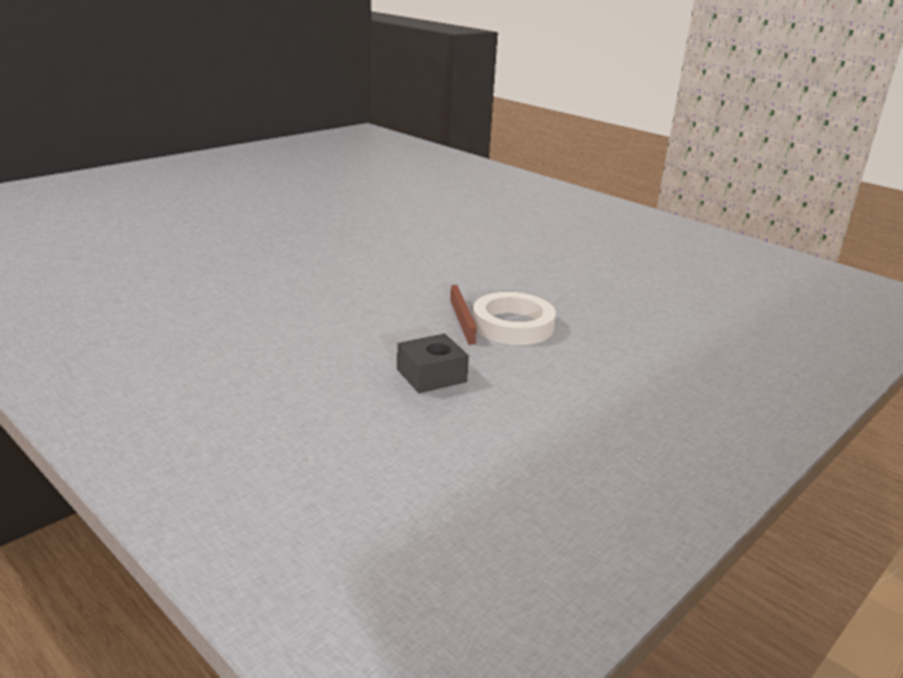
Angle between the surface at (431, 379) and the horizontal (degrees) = 90
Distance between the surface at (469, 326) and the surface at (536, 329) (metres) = 0.086
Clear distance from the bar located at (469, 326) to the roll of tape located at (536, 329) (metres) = 0.007
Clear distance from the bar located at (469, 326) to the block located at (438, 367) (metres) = 0.049
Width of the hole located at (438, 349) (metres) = 0.029
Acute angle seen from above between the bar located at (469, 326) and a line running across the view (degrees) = 80
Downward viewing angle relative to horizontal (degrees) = 28
